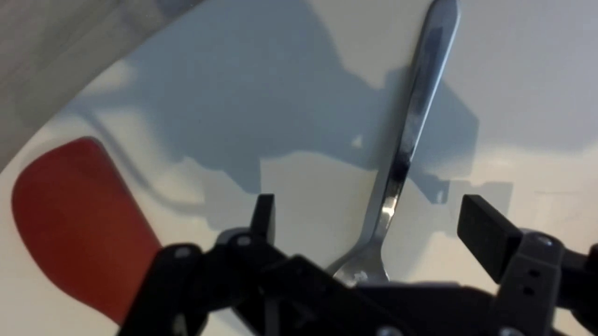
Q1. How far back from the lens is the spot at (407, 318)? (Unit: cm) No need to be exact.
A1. 8 cm

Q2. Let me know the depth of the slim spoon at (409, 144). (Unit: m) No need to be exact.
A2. 0.17 m

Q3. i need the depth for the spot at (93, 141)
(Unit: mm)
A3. 173 mm

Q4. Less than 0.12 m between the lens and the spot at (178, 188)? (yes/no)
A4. no

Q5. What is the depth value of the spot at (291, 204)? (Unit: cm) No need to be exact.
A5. 18 cm

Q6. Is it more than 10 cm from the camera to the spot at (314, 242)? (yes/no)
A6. yes

